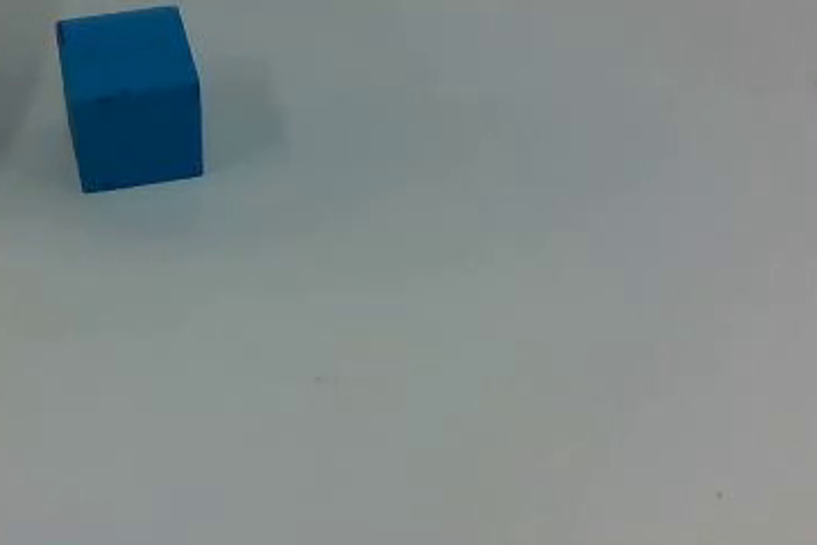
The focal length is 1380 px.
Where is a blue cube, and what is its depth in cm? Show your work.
Pixel: (130, 78)
Opposite edges: (121, 14), (145, 183)
Size in pixels = √((145 − 121)² + (183 − 14)²) = 171 px
Real size ≈ 6.5 cm
Distance from the camera = focal length × real size ÷ size in pixels = 1380 × 6.5 ÷ 171 = 52.5 cm
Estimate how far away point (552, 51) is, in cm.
60.2
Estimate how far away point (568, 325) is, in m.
0.500
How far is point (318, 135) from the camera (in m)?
0.569
